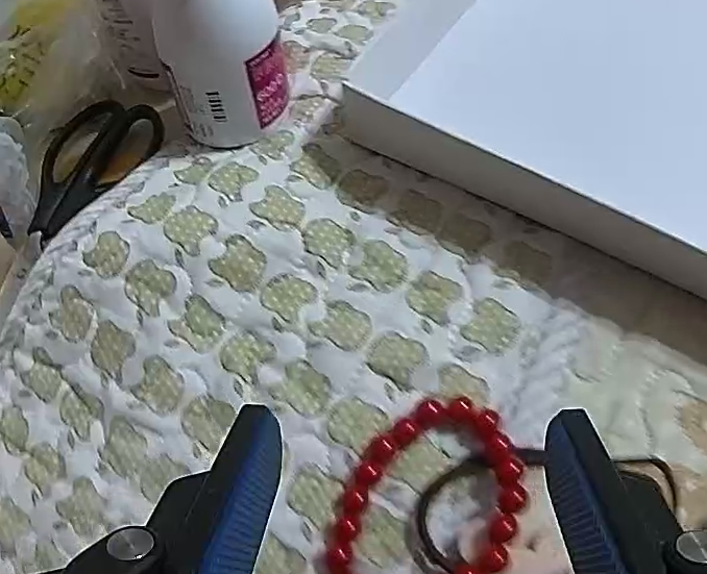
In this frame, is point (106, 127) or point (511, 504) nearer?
point (511, 504)

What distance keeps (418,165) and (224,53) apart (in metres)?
0.086

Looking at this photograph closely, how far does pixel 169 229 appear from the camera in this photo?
230mm

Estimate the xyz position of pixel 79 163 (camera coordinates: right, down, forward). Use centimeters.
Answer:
(-12.4, -5.5, 26.8)

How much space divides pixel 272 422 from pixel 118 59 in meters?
0.218

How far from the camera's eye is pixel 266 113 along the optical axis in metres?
0.258

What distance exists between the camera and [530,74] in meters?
0.266

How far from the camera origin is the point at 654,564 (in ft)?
0.237

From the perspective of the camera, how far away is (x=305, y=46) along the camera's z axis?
28.6 centimetres

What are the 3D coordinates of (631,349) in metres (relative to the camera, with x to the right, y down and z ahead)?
(0.094, 0.022, 0.203)

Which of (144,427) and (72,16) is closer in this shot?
(144,427)

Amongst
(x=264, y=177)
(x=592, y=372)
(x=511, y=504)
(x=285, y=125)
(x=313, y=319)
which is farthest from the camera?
(x=285, y=125)

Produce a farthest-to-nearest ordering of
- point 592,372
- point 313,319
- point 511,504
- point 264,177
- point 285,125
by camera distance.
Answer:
1. point 285,125
2. point 264,177
3. point 313,319
4. point 592,372
5. point 511,504

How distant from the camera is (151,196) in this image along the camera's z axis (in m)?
0.245

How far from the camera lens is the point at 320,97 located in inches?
10.72

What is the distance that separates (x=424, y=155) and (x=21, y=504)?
19.7cm

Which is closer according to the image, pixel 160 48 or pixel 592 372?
pixel 592 372

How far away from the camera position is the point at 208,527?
85 mm

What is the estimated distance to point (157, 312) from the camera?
0.222 m

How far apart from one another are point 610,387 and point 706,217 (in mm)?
82

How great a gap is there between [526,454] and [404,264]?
8.1 cm

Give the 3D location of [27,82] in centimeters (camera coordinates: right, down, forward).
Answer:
(-15.3, -9.3, 26.1)
